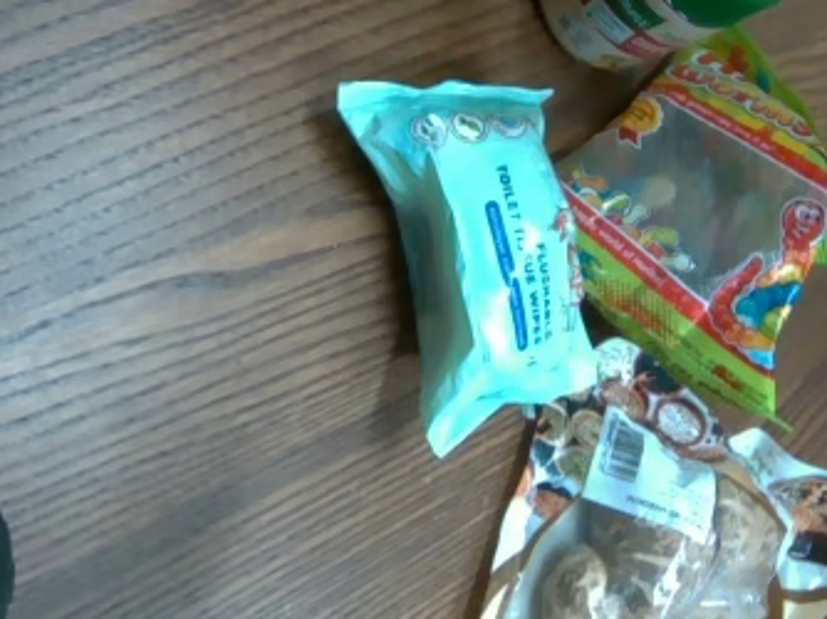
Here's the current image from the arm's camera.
If a printer prints this photo starting from its top edge, which of the white printed label at (x=649, y=484) or the packet at (x=451, y=137) gets printed first?
The packet

With scissors working up from the picture's bottom, which of the white printed label at (x=649, y=484) or the packet at (x=451, y=137) do they reach first?
The white printed label

In this photo, which edge of the packet at (x=451, y=137) faces toward the white printed label at (x=649, y=484): left or right?
Right

